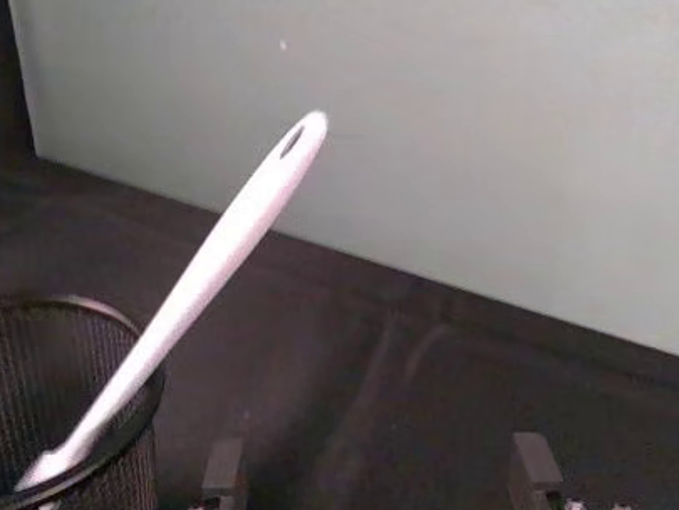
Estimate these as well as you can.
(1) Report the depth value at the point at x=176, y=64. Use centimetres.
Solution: approx. 80.4 cm
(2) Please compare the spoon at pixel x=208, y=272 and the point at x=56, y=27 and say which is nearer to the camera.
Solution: the spoon at pixel x=208, y=272
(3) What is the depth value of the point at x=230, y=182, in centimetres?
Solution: approx. 85.7 cm
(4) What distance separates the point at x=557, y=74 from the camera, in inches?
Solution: approx. 24.7 in
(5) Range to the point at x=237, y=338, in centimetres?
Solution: approx. 36.9 cm
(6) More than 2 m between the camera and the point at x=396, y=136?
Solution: no
